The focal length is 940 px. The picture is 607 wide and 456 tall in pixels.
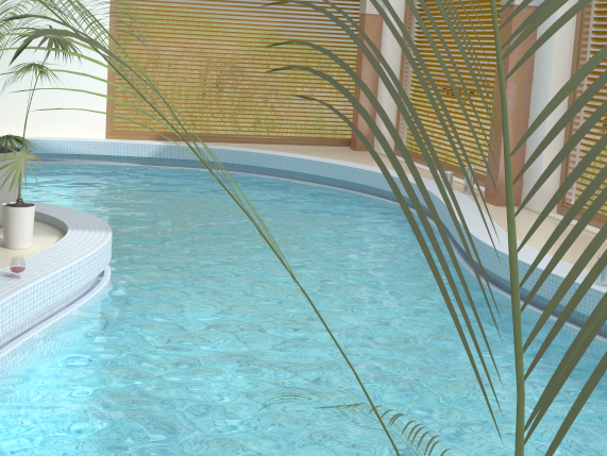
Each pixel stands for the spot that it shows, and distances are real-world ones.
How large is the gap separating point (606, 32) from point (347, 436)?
261 inches

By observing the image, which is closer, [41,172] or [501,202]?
[501,202]

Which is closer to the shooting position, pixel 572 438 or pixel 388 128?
pixel 388 128

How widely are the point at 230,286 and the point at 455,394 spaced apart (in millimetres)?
2480

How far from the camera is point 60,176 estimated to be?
1232 cm

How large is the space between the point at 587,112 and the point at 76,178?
6.42 m

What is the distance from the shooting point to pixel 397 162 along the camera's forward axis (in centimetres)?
111

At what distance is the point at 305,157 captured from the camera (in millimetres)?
13268

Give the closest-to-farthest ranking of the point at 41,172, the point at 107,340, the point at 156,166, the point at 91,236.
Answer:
the point at 107,340 → the point at 91,236 → the point at 41,172 → the point at 156,166

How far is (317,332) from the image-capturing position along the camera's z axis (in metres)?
6.40

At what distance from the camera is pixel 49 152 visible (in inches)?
536

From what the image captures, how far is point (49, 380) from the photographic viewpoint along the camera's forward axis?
517 centimetres

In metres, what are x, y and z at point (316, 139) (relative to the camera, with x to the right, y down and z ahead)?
(0.21, -1.46, 15.59)

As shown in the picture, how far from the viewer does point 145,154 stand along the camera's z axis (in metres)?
13.9

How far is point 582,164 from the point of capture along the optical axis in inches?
45.4

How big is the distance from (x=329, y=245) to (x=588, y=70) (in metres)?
8.02

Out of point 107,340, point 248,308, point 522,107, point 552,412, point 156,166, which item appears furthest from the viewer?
point 156,166

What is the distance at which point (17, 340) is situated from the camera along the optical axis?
18.8 feet

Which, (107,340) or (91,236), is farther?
(91,236)

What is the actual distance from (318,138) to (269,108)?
251 inches

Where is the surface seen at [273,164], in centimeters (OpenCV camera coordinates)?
(-43, -92, 1349)

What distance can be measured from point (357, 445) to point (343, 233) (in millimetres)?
5271

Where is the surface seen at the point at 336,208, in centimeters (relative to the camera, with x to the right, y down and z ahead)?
(39, -23, 1126)
